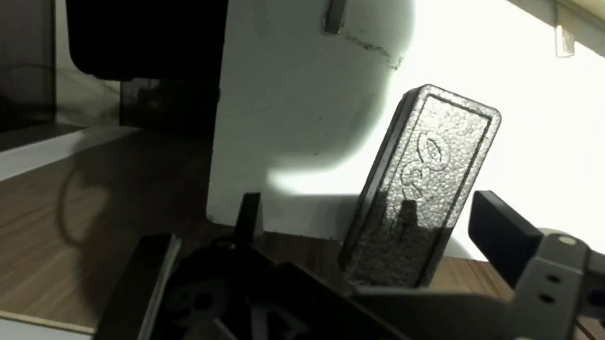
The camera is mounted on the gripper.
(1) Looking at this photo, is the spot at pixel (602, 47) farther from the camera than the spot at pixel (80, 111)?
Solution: No.
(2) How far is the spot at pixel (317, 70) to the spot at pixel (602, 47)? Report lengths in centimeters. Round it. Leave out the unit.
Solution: 17
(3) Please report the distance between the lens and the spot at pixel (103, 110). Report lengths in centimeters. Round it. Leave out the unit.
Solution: 126
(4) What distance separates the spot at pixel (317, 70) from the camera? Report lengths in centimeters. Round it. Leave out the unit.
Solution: 25
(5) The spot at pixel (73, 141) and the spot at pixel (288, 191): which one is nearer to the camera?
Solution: spot at pixel (288, 191)
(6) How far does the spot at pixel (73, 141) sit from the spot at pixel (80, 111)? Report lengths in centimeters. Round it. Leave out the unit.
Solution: 28
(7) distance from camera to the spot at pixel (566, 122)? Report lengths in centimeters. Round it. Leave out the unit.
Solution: 24
